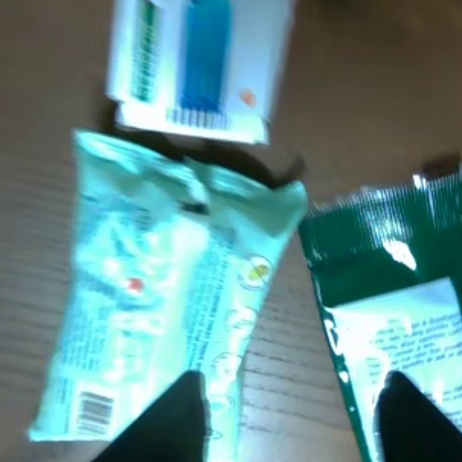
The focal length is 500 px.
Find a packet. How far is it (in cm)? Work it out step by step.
Position in the image: (203, 2)
Opposite edges: (115, 31), (285, 46)
Apparent size = √((285 − 115)² + (46 − 31)²) = 171 px
Real size ≈ 5.6 cm
Distance from the camera = focal length × real size / apparent size = 500 × 5.6 / 171 = 16.4 cm
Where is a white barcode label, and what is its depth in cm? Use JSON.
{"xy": [95, 404], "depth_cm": 18.9}
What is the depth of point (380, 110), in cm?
19.5
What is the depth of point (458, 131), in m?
0.20
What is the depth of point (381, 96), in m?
0.19
